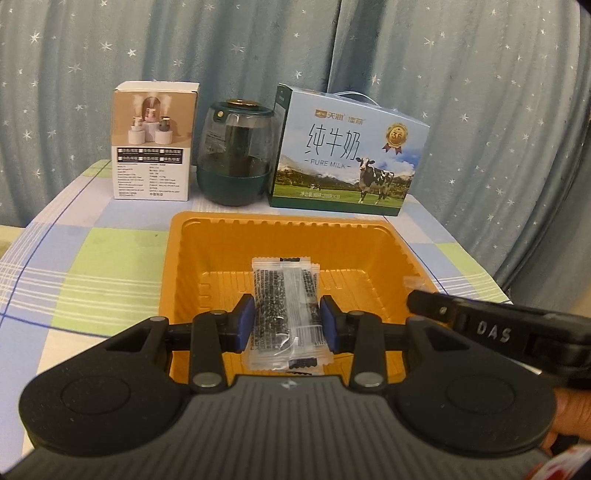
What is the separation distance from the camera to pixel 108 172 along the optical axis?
0.47m

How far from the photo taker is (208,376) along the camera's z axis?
2.39 inches

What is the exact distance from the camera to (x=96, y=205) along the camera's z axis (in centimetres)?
37.1

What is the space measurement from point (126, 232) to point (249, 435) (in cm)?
37.0

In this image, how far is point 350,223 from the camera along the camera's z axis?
33.1 cm

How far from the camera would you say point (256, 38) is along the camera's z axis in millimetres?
518

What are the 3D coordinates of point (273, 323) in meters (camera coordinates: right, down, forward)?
(-0.008, 0.047, 0.137)

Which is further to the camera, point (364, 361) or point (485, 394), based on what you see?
point (364, 361)

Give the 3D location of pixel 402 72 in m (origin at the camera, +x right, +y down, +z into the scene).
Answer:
(0.290, -0.406, 0.565)

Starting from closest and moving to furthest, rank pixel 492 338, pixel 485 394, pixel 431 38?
1. pixel 485 394
2. pixel 492 338
3. pixel 431 38

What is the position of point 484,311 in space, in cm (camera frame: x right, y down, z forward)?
(9.7, 3.9, 10.6)

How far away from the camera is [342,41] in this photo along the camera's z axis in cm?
46.4

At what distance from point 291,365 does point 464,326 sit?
0.09 meters

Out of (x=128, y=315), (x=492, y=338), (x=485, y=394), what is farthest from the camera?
(x=128, y=315)

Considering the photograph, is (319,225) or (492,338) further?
(319,225)

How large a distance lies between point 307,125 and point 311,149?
41 mm

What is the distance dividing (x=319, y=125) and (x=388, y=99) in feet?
1.04

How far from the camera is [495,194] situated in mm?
868

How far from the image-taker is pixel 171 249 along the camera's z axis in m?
0.24

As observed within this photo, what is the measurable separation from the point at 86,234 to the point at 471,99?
0.95m

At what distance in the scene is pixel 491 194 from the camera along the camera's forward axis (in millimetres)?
877

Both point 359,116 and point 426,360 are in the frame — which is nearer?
point 426,360

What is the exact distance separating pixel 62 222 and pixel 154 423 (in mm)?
421
